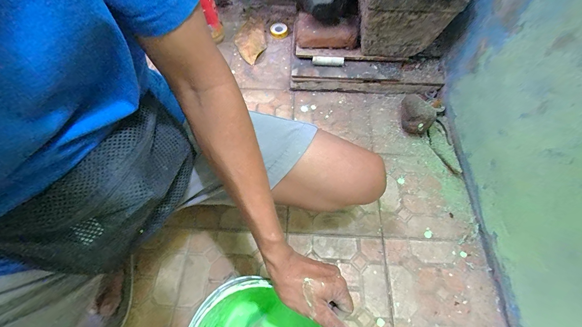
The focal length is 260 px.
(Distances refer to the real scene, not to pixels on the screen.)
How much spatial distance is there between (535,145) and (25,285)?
2.342 feet

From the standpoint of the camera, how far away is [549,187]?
0.387 metres

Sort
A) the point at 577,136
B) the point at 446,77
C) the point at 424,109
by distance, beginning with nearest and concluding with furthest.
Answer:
the point at 577,136 → the point at 424,109 → the point at 446,77

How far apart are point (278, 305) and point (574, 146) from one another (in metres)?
0.502

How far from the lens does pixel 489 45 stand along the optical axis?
55.0 centimetres

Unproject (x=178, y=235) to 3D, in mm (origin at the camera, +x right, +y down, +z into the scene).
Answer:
(-240, 152, 545)

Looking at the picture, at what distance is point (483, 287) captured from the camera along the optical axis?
1.595 ft

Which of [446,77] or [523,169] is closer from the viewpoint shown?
[523,169]

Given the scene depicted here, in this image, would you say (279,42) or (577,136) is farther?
(279,42)

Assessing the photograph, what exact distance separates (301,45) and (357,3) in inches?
7.62

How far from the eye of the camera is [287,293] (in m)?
0.299

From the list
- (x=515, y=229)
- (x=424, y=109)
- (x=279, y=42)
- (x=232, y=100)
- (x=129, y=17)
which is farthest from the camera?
(x=279, y=42)

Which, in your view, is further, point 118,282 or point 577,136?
point 118,282

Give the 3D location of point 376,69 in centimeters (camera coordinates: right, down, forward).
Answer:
(23.1, -25.3, 69.3)

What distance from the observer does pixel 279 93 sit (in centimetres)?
72.8

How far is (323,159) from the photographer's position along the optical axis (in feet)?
1.229

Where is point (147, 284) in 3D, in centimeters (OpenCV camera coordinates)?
(-27.7, 23.2, 49.4)

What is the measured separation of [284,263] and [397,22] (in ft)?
1.894

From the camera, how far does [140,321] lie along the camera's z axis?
1.529 feet

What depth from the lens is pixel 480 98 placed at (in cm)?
55.3

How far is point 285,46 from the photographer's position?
0.819 meters

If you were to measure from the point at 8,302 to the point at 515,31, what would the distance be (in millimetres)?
838

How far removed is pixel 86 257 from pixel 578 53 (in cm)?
65.6
